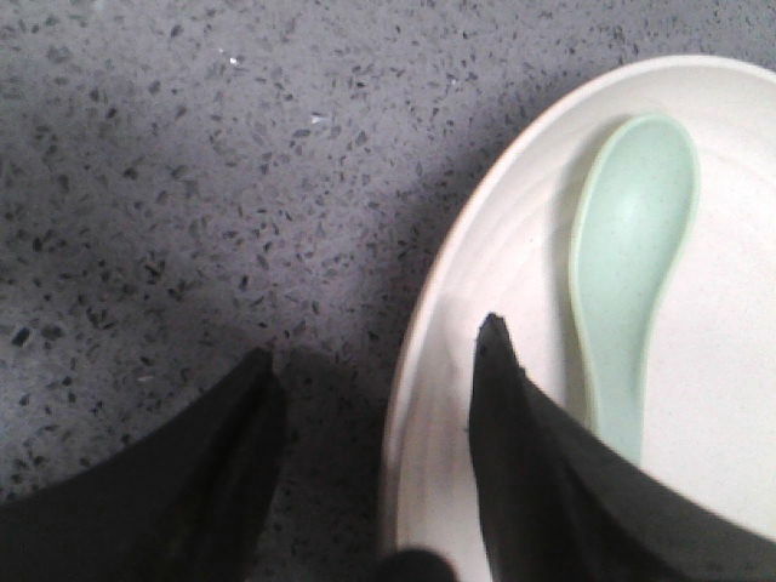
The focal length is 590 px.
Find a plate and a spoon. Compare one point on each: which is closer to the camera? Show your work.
Plate: at (709, 406), depth ≈ 18.7 cm
Spoon: at (639, 193), depth ≈ 15.9 cm
Compare the depths: 15.9 < 18.7
Closer: spoon
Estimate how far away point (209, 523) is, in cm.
8.3
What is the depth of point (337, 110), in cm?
14.9
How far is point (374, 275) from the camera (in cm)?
14.7
